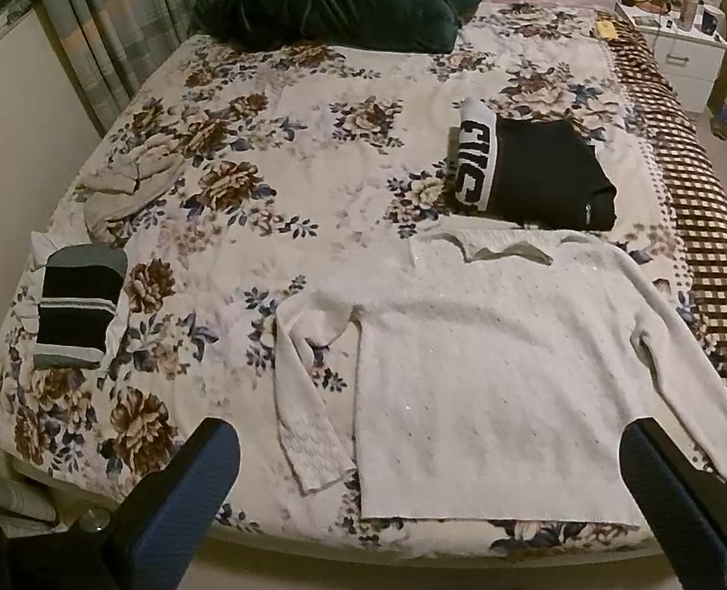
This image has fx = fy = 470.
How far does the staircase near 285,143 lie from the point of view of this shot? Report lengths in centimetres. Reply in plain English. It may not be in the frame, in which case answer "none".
none
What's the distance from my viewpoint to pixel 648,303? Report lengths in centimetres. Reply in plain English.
That's 72.3 cm.
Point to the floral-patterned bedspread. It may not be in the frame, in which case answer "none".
242,135
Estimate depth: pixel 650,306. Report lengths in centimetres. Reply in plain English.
About 71.8 cm.
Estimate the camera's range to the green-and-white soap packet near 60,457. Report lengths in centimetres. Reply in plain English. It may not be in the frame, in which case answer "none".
none
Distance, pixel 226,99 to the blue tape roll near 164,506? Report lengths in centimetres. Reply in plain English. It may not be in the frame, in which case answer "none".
none
